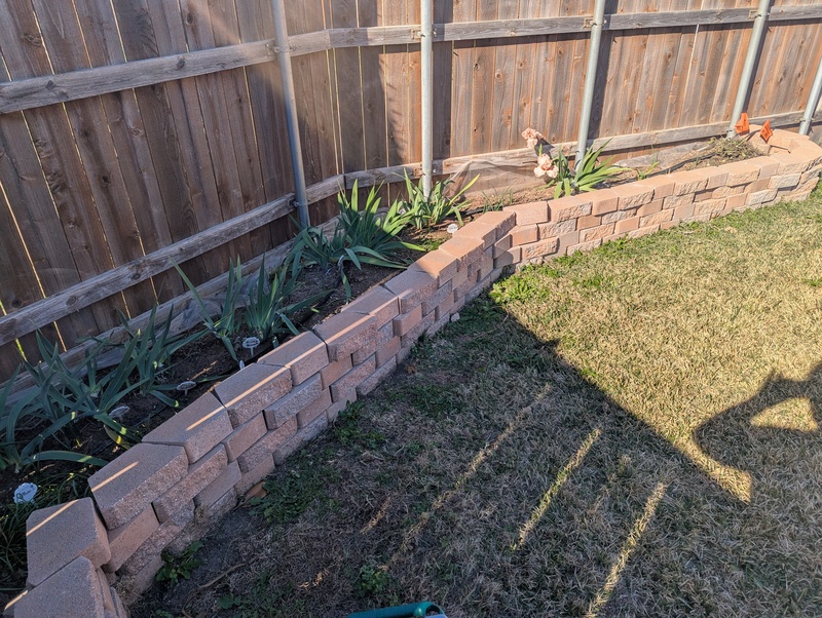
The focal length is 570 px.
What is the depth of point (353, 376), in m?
2.586
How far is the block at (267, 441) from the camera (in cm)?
222.5
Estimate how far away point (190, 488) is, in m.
1.889
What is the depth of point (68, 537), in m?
1.541
